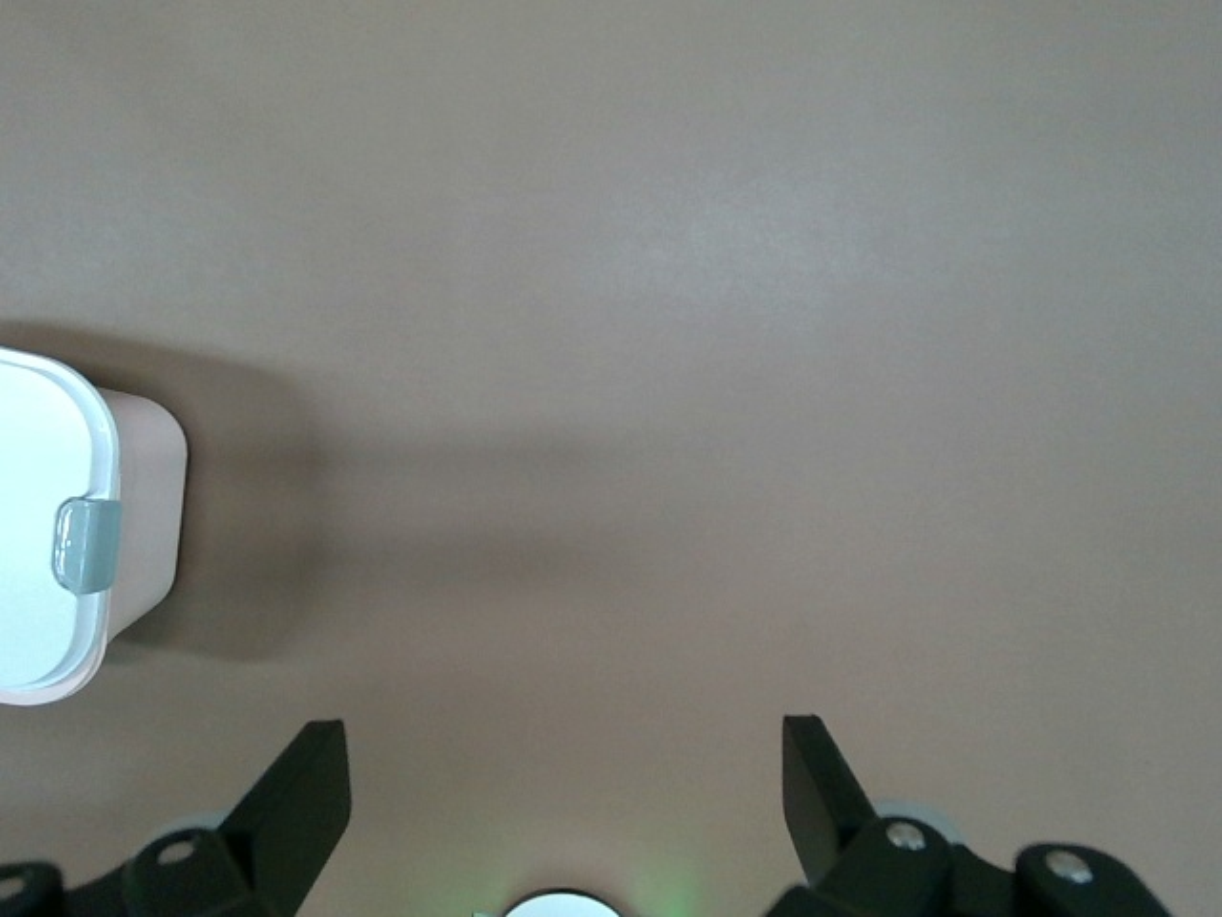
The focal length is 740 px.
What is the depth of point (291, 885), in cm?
12.4
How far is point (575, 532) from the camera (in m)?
0.650
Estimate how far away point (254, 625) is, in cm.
67.2
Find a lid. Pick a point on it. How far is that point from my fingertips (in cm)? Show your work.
Where the fingertips would meet: at (566, 730), depth ≈ 16.4 cm
Lid: at (58, 425), depth ≈ 48.9 cm
Forward = object depth - fingertip depth = 48.9 - 16.4 = 32.5 cm
Right of the fingertips ≈ -36.2 cm
Down from the fingertips ≈ -8.4 cm
Distance = √(forward² + right² + down²) = √(32.5² + (-36.2)² + (-8.4)²) = 49.4 cm
